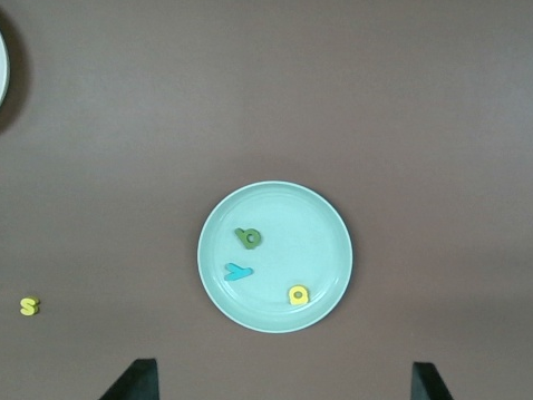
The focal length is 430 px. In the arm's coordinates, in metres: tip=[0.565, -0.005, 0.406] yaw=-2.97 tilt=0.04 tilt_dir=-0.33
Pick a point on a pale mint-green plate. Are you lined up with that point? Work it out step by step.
Pale mint-green plate: at (326, 230)
Going straight down, the gripper lands at: (316, 230)
Gap right in the image ≈ 0.012 m
Gap up in the image ≈ 0.001 m
Image right, in the arm's axes = (cos(yaw), sin(yaw)) = (cos(-2.97), sin(-2.97)) = (-0.985, -0.171)
Image up, in the arm's axes = (-sin(yaw), cos(yaw)) = (0.171, -0.985)
Move = gap right × image right + gap up × image up = 0.012 × (-0.985, -0.171) + 0.001 × (0.171, -0.985) = (-0.012, -0.003) m
Target = tip + move = (0.565, -0.005) + (-0.012, -0.003) = (0.553, -0.008) m
Length of the move = √((-0.012)² + (-0.003)²) = 0.012 m
Lined up (within 0.02 m)? 0.012 < 0.02, so yes
